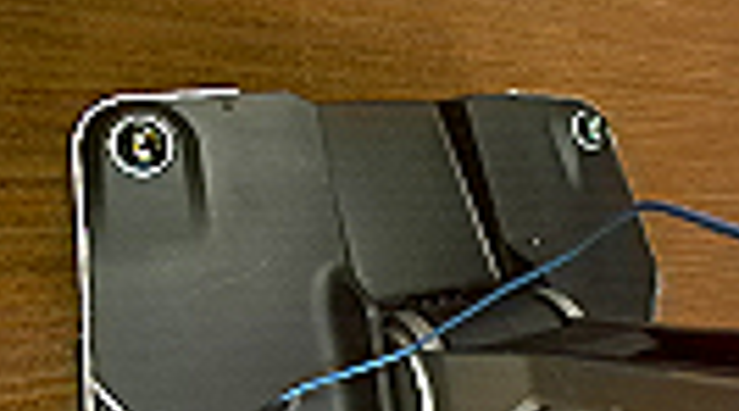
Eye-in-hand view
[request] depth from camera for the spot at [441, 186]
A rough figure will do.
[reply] Approx. 60 centimetres.
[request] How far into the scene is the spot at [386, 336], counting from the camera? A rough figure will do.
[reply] Approx. 43 centimetres.
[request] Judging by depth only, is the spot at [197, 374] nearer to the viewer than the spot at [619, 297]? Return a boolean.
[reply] True
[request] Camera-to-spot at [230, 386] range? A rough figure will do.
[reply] Approx. 42 centimetres.
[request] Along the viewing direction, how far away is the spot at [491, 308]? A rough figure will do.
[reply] Approx. 44 centimetres.
